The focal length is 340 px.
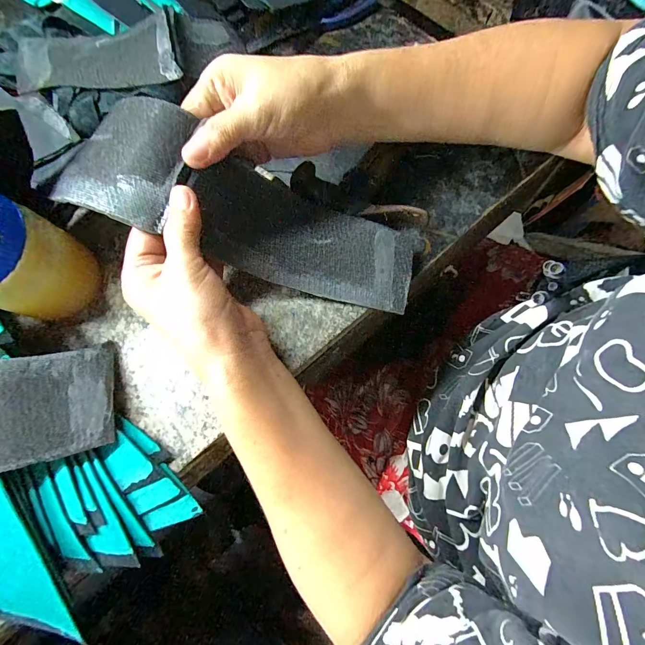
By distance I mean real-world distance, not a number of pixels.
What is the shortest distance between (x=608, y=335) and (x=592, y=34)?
0.214 meters

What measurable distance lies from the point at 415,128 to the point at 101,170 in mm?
226

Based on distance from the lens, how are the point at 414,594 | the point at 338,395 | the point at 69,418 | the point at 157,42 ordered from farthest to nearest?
the point at 338,395 → the point at 157,42 → the point at 69,418 → the point at 414,594

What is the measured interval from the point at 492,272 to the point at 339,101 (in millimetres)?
359

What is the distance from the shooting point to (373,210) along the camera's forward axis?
282 mm

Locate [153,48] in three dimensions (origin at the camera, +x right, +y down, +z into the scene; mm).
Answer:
(-173, -281, 345)

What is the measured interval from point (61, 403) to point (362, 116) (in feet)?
0.975

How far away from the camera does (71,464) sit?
0.234m

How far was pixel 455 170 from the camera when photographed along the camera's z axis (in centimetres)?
30.8

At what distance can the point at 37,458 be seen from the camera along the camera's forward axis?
8.69 inches

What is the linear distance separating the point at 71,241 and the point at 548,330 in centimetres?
41.6

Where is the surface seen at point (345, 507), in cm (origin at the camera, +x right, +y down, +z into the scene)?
(1.5, 11.9, 21.8)

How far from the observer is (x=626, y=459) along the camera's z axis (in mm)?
177

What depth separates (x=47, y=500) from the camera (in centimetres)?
22.8

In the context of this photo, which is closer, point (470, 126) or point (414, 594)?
point (414, 594)

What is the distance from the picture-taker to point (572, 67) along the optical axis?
235 millimetres

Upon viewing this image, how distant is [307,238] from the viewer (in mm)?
268

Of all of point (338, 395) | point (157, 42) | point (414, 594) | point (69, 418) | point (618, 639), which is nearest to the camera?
point (618, 639)

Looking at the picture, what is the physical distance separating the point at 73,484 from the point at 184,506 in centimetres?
7.5

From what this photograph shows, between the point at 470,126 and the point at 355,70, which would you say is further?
the point at 470,126

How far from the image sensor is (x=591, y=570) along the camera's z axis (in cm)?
15.6

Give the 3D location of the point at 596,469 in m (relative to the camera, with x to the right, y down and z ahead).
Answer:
(0.146, 0.078, 0.178)
